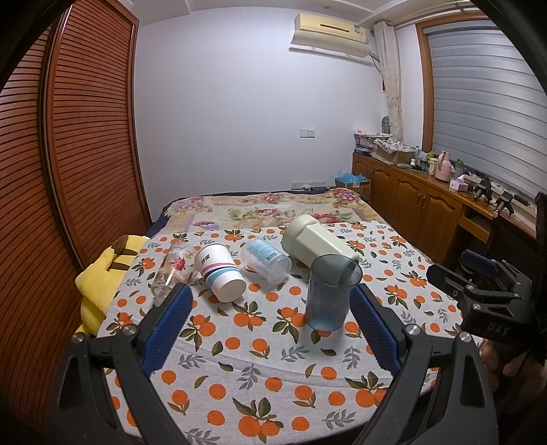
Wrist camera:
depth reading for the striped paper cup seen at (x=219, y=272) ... 308 mm.
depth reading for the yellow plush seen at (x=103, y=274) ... 437 mm.
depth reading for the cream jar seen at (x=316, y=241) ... 357 mm.
